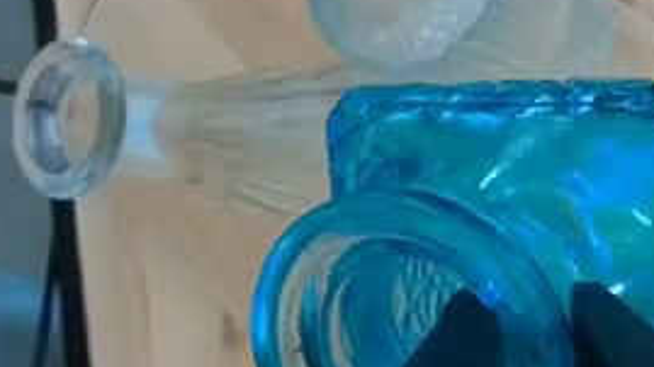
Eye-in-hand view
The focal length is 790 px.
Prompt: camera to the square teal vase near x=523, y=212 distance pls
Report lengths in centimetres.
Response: Roughly 11.5 cm.

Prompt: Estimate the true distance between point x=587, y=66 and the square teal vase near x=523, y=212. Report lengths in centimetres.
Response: Roughly 15.2 cm.

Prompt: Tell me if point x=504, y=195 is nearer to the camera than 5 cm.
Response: No.

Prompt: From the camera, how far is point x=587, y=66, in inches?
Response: Roughly 9.8 in.

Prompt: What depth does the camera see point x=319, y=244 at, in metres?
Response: Roughly 0.114 m.

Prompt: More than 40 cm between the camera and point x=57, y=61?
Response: No.

